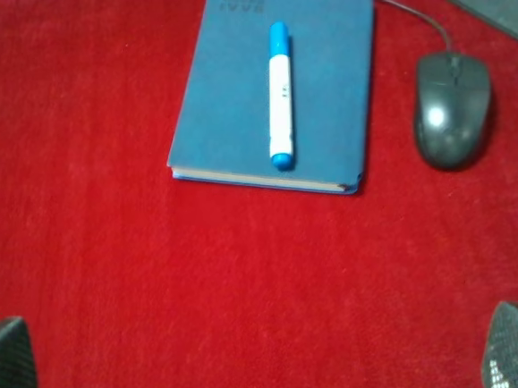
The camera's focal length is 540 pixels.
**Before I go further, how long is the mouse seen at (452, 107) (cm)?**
9.7 cm

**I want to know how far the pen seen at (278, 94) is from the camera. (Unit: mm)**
446 mm

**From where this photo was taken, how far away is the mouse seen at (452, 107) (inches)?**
16.6 in

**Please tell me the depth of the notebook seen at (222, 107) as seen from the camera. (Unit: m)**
0.462 m

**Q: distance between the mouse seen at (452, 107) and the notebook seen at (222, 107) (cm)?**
18.3 cm

